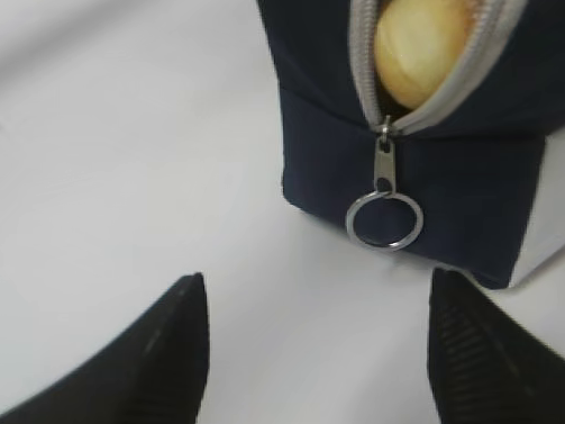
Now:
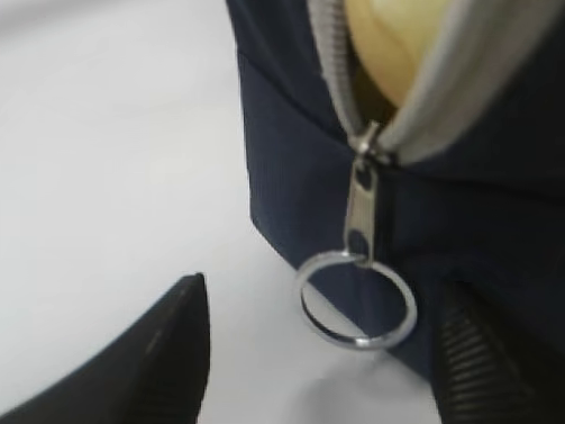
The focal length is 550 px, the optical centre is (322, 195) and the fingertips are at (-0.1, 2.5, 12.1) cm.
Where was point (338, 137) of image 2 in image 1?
[363, 127]
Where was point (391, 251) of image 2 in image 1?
[404, 185]
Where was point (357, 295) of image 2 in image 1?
[380, 217]
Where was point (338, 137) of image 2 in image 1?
[363, 127]
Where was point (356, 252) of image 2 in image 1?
[383, 190]
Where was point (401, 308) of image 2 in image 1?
[412, 219]
